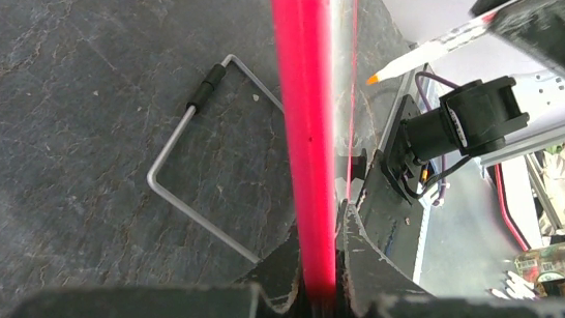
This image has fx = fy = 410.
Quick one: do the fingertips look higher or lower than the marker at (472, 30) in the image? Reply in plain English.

The fingertips are lower in the image.

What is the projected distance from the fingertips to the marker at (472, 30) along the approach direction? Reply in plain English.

Close to 103 millimeters.

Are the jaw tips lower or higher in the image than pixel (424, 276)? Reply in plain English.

The jaw tips are higher in the image.

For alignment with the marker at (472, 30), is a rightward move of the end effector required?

Yep.

